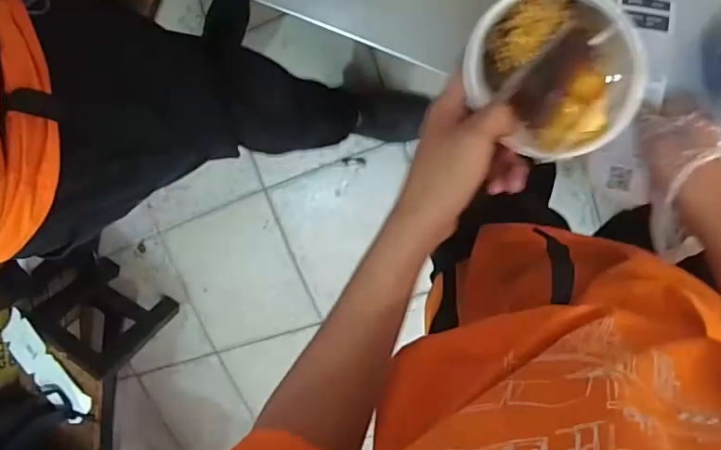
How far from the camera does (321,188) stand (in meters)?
1.446

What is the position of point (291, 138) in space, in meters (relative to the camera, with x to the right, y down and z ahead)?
(-0.129, -0.153, 1.030)

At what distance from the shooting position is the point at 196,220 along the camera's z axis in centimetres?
155.8

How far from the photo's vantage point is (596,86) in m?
0.360

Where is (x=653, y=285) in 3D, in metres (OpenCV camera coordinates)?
(0.261, 0.057, 0.465)

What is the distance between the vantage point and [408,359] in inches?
18.61

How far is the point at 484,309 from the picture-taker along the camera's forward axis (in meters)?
0.482

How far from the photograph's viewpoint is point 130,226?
1636 mm

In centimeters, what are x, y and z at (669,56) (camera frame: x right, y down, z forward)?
(26.4, -15.3, 43.4)

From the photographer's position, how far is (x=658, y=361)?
33.4 centimetres

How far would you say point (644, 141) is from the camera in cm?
42.4

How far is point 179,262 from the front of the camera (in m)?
1.614
